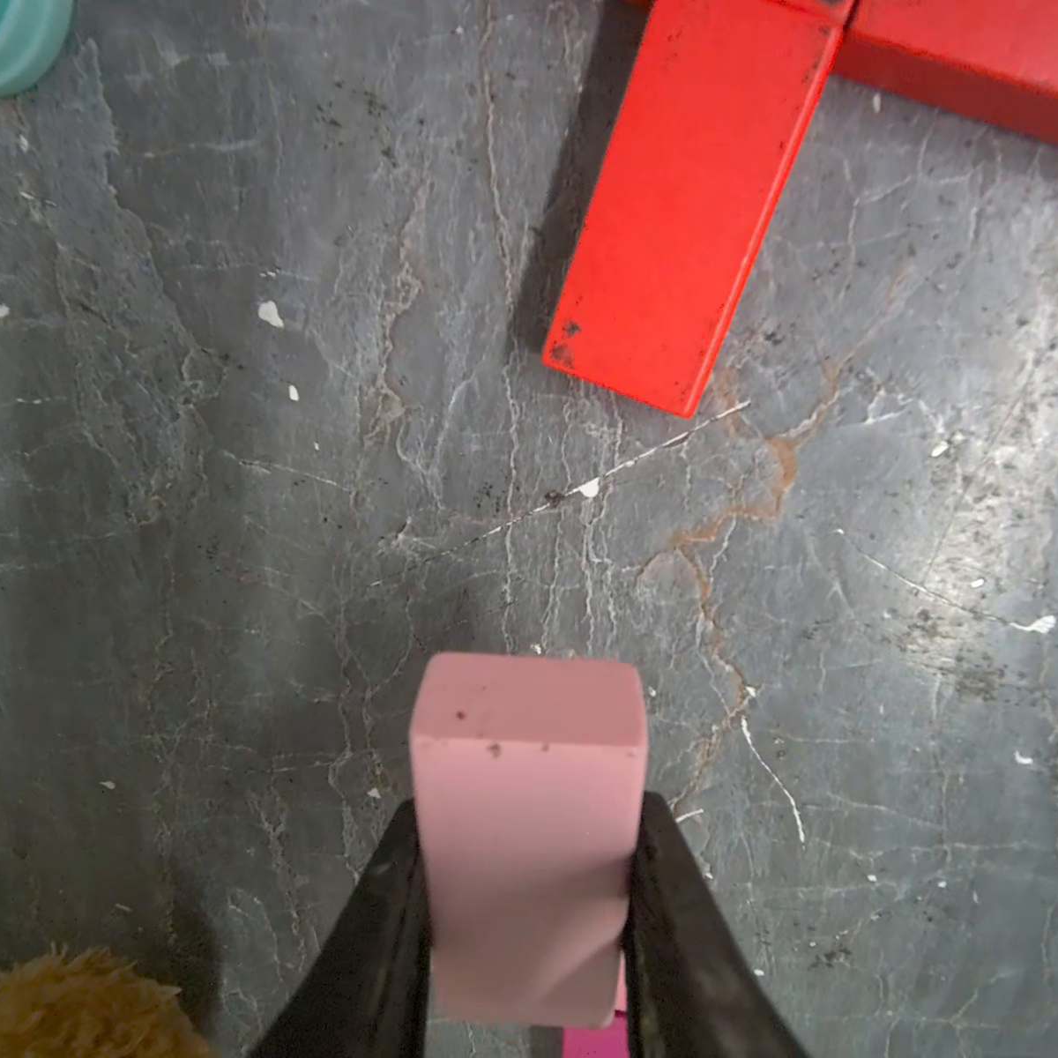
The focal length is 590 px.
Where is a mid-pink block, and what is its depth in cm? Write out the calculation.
Location: (524, 729)
Edges: (419, 835), (634, 844)
Span in the image = √((634 - 419)² + (844 - 835)²) = 215 px
Physical span ≈ 2.9 cm
Depth = focal length · physical span / span in the image = 590 · 2.9 / 215 = 8.0 cm
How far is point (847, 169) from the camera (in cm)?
10.6
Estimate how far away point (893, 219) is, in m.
0.11
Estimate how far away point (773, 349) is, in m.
0.12
